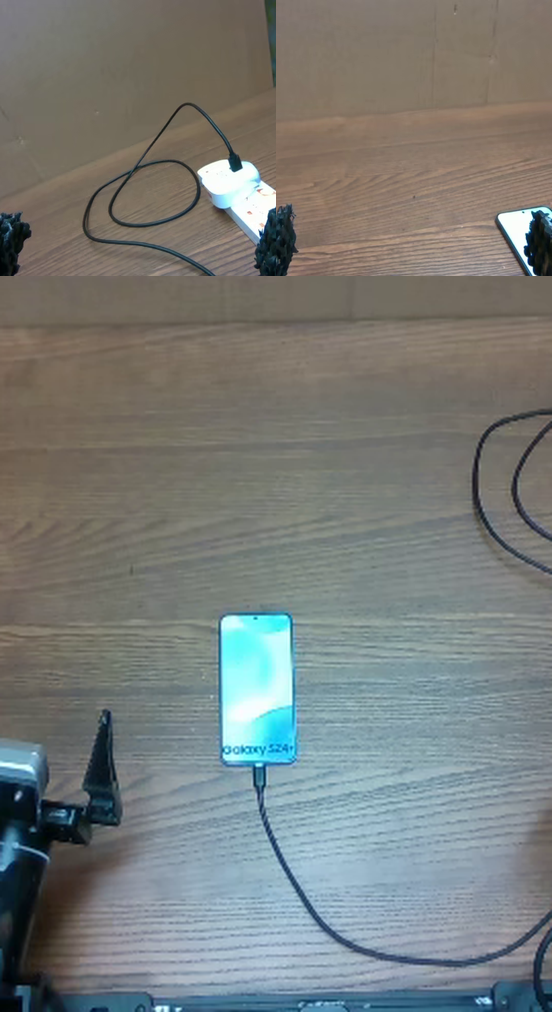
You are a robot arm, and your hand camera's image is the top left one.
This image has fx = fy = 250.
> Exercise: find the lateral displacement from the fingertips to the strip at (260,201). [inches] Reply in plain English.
The left-right offset of the strip at (260,201) with respect to the end effector is 5.6 inches to the right.
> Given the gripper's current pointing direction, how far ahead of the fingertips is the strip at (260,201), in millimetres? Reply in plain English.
Only counting the approach direction, the strip at (260,201) is forward of the fingertip plane by 172 millimetres.
